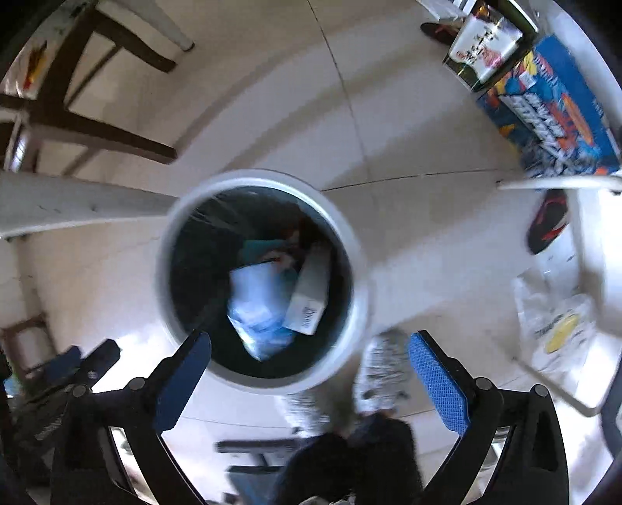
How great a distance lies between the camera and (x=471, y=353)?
46.6 cm

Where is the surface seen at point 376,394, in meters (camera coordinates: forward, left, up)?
(0.421, -0.134, -0.266)

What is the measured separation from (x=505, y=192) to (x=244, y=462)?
1.121m

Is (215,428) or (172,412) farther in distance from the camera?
(215,428)

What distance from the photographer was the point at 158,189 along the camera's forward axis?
20.18 inches

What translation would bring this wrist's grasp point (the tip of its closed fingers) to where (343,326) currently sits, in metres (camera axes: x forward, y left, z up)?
(0.108, -0.033, -0.028)

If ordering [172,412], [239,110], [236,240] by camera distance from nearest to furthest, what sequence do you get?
1. [172,412]
2. [236,240]
3. [239,110]

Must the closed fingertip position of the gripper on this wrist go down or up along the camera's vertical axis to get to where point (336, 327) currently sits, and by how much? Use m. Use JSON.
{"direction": "down", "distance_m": 0.034}

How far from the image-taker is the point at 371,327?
488 mm

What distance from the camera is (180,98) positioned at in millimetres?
472

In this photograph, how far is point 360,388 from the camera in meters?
0.443

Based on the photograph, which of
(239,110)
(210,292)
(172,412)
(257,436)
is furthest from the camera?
(257,436)

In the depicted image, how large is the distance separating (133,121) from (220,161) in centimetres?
41.6

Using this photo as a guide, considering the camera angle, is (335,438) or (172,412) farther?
(335,438)

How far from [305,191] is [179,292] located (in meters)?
0.208

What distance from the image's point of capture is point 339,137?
0.445m

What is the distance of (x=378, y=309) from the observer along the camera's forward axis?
0.482 metres

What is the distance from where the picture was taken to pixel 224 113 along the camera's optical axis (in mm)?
466

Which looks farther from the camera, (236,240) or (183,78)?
(183,78)

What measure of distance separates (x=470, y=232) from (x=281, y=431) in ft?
2.329

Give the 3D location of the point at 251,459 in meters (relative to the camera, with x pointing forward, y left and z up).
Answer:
(0.588, 0.200, -0.663)

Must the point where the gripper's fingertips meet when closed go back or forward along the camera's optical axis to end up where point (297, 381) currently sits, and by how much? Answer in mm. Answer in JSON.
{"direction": "forward", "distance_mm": 109}

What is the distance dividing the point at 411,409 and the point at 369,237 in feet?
1.516

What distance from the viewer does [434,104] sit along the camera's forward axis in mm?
402

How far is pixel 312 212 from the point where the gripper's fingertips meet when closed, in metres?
0.142

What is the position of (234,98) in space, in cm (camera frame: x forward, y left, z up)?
(45.8, 18.5, 40.0)

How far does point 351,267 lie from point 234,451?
0.756 m
